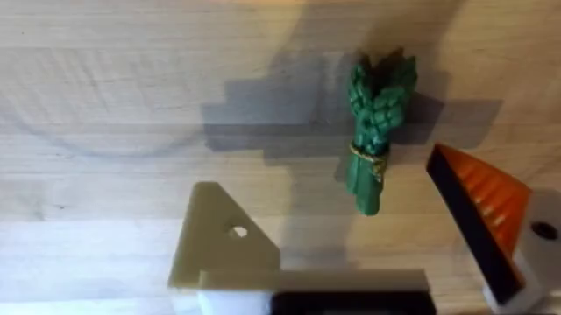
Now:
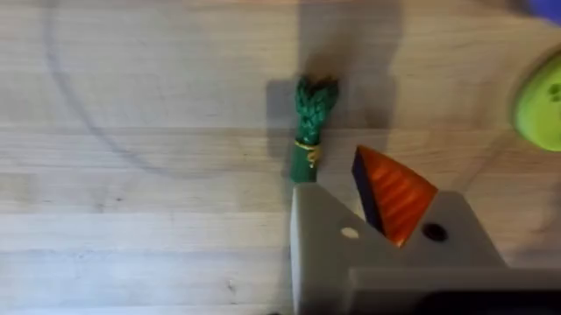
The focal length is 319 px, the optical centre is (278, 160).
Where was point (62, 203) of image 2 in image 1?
out of view
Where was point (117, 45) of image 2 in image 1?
out of view
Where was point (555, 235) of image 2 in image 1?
out of view
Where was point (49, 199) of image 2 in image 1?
out of view
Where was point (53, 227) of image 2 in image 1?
out of view
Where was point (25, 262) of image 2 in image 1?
out of view
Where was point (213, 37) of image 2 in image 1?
out of view
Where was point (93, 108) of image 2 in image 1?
out of view
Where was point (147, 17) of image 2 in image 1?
out of view
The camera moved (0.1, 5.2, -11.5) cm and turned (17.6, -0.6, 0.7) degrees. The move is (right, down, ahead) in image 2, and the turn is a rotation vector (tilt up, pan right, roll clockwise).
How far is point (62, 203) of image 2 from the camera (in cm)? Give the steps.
In image 1: out of view, so can't triangulate
Depth by eye ~ 30.8 cm
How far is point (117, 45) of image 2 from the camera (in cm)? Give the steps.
In image 1: out of view, so can't triangulate
Depth by eye ~ 25.3 cm
